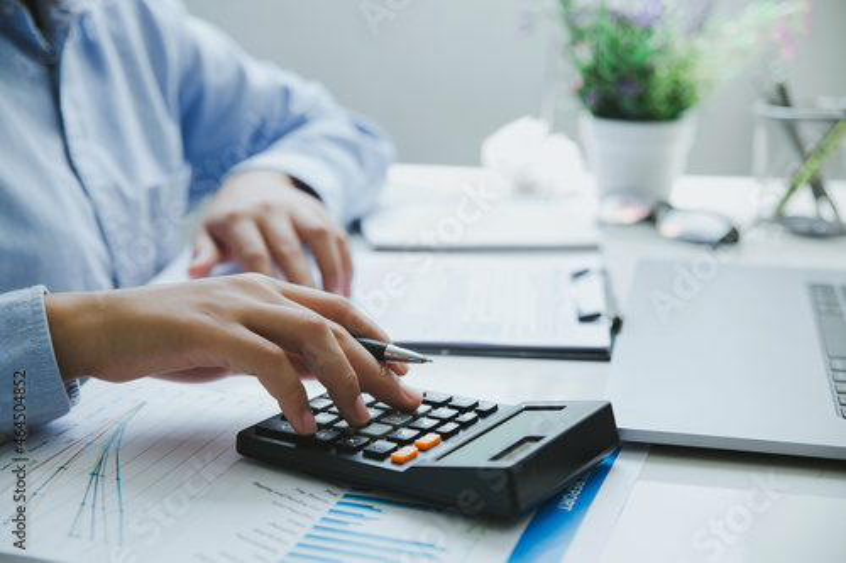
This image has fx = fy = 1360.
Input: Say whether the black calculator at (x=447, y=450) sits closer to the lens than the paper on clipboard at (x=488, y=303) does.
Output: yes
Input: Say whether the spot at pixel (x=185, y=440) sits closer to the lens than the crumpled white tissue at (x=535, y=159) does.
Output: yes
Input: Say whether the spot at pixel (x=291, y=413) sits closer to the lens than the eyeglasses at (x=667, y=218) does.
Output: yes
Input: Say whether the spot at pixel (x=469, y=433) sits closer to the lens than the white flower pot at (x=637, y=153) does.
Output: yes
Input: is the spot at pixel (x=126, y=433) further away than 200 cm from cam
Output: no
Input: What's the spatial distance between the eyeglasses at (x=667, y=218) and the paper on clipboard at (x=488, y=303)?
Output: about 27.0 cm
